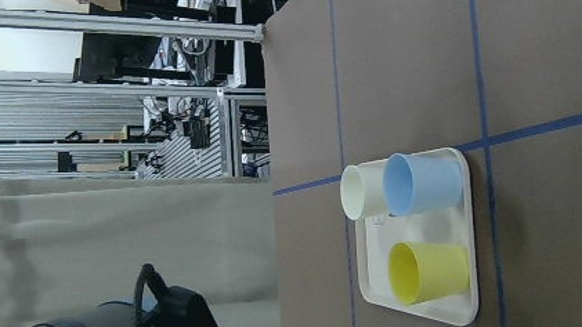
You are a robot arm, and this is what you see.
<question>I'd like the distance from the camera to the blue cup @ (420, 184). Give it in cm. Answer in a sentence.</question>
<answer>It's 73.4 centimetres away.</answer>
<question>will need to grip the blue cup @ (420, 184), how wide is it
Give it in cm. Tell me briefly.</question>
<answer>Probably around 6.5 centimetres.</answer>
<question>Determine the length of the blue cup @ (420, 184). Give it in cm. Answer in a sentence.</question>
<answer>That's around 9.5 centimetres.</answer>
